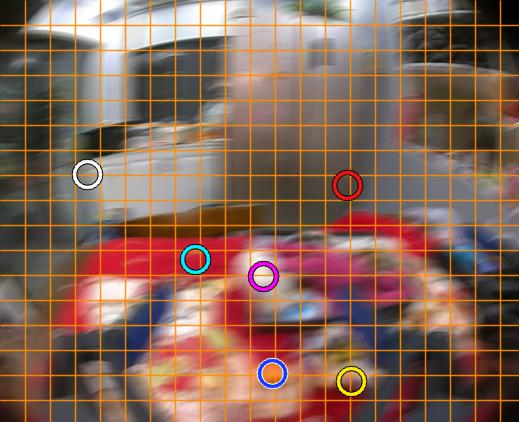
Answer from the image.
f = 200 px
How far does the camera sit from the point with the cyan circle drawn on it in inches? About 15.0 in.
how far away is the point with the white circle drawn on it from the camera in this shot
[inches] About 52.6 in.
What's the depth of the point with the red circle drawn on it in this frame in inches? About 49.3 in.
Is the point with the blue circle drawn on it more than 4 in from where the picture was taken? Yes.
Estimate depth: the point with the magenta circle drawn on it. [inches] About 9.5 in.
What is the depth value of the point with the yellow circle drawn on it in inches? About 7.1 in.
